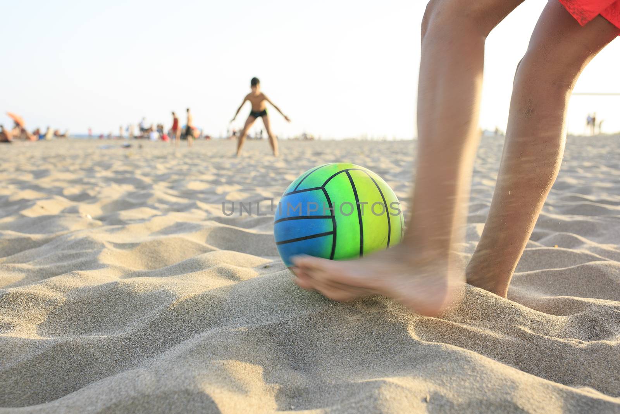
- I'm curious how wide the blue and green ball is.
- ~19.5 centimetres
